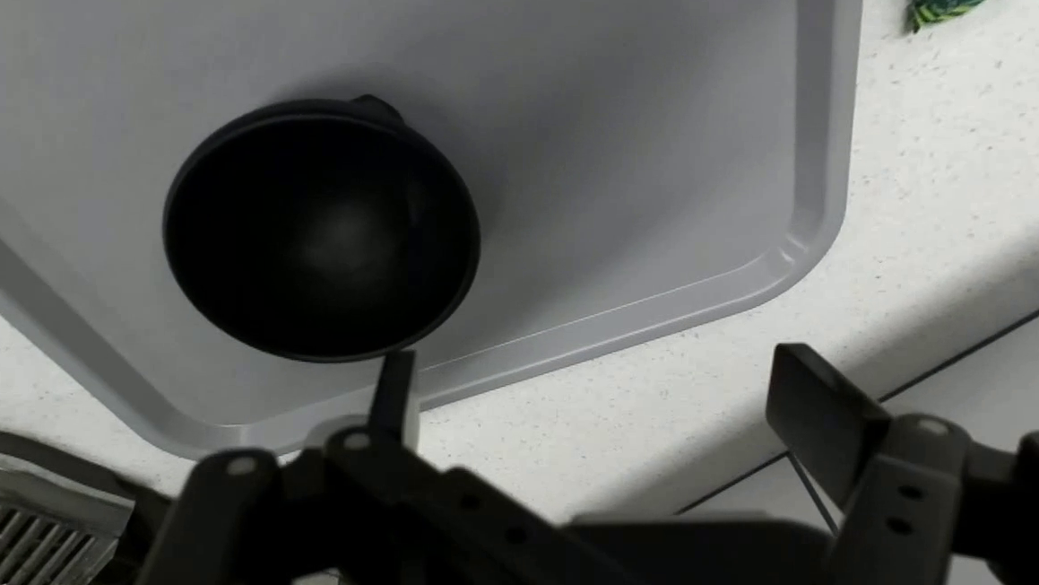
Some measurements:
Straight-line distance, the white counter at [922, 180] to the gray tray at [635, 153]: 16.9 cm.
Of the black bowl and the white counter, the shallower in depth is the black bowl.
In reality, the black bowl is 12.0 cm wide.
